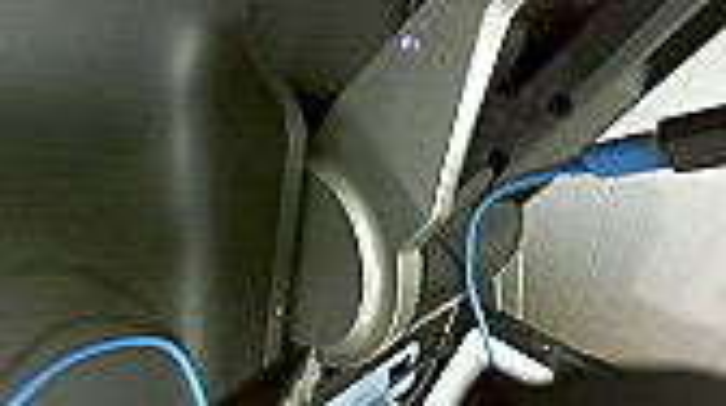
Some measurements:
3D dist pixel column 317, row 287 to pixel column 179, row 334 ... 7.7 centimeters
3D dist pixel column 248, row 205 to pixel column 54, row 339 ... 9.8 centimeters
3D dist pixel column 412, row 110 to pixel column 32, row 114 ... 14.7 centimeters
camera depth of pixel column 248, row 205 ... 19.1 centimeters
